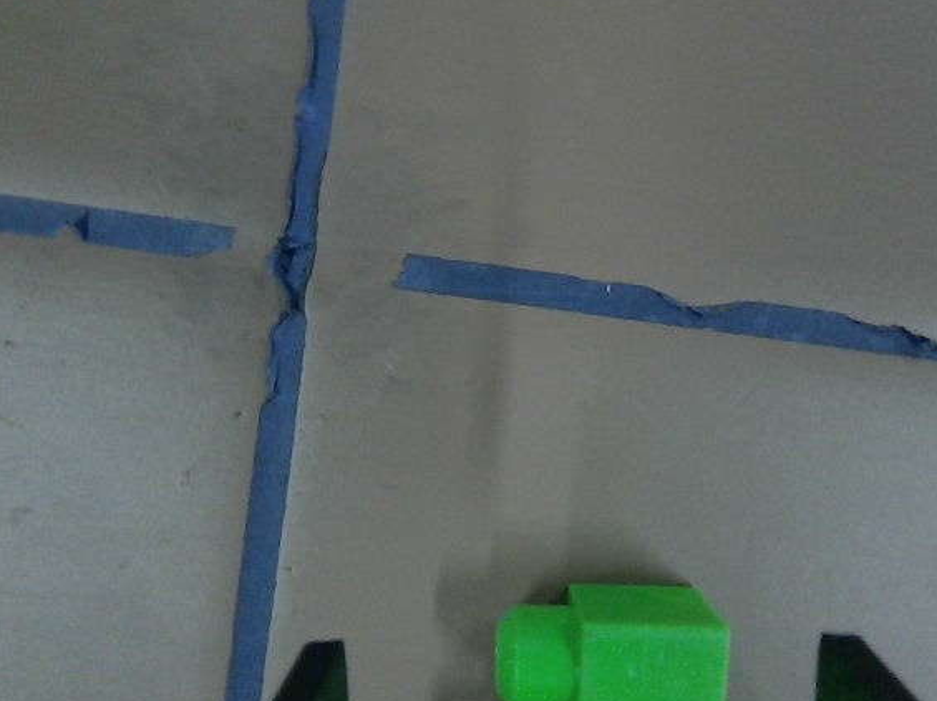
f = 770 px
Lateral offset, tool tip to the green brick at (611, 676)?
0.010 meters to the right
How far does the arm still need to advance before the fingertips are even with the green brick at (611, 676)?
approx. 0.027 meters
